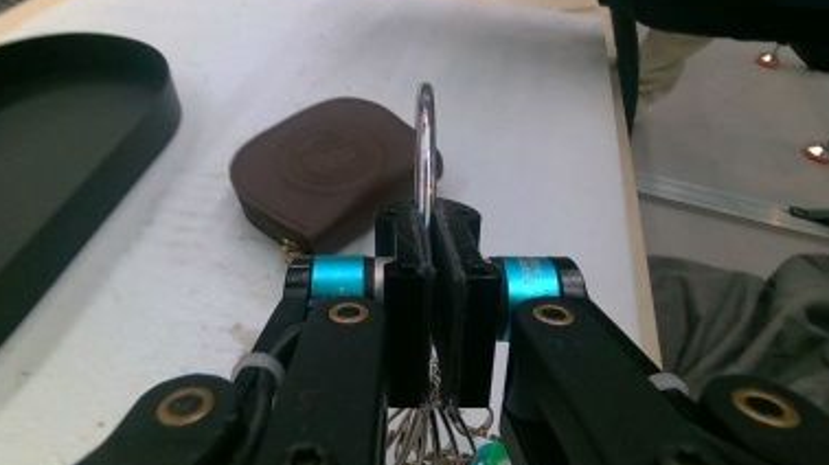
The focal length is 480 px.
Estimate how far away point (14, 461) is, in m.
0.18
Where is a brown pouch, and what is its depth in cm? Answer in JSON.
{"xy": [321, 169], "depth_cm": 25.7}
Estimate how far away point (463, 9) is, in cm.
45.6
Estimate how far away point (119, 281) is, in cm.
23.9
